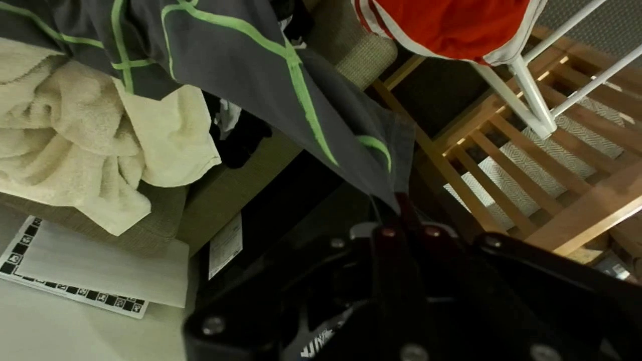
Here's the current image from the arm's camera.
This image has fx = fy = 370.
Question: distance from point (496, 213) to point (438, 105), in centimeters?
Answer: 65.2 cm.

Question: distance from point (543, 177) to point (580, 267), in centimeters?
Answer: 84.2 cm.

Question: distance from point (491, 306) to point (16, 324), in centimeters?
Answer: 84.4 cm.

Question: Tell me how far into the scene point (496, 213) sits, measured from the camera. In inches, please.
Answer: 35.6 in.

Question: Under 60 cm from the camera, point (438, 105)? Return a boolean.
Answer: False

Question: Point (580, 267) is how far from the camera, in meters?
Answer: 0.107 m.

